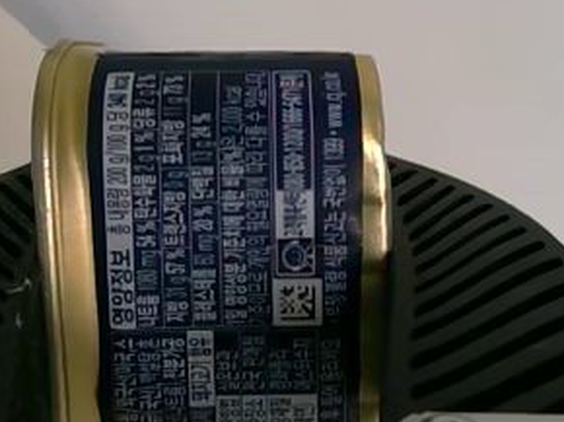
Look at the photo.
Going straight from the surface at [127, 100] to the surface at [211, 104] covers 1 centimeter.
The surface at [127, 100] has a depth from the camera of 10 centimeters.
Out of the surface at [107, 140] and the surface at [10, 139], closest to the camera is the surface at [107, 140].
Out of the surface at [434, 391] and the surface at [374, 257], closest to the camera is the surface at [434, 391].
